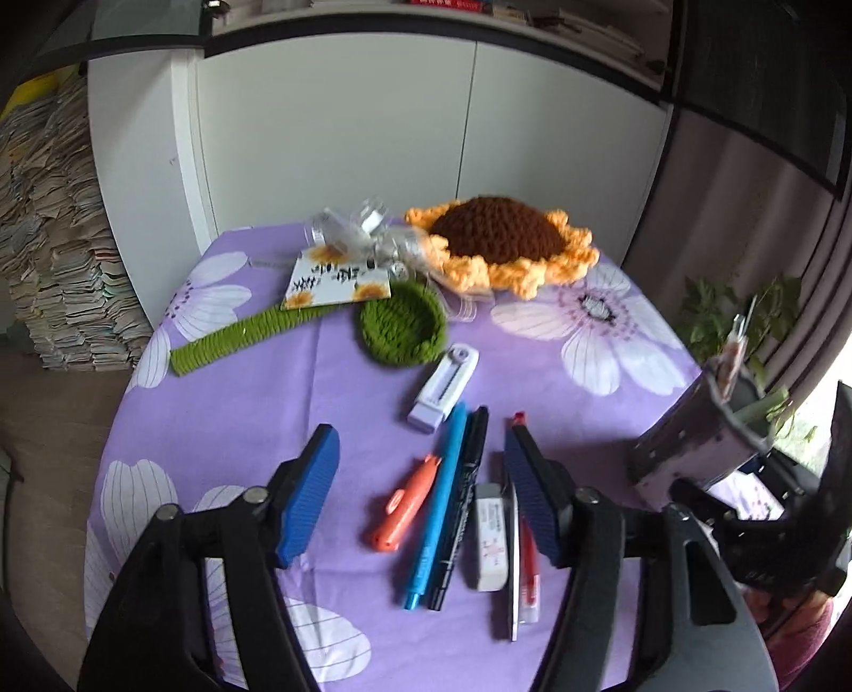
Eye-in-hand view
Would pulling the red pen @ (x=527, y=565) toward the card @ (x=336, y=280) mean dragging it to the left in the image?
yes
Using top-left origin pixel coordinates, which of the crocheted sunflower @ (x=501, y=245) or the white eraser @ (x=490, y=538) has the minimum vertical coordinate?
the crocheted sunflower
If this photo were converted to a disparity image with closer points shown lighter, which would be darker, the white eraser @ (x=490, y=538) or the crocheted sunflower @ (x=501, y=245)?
the crocheted sunflower
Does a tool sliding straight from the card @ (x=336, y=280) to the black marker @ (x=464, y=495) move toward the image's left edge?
no
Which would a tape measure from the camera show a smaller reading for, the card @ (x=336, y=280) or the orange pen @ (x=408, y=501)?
the orange pen
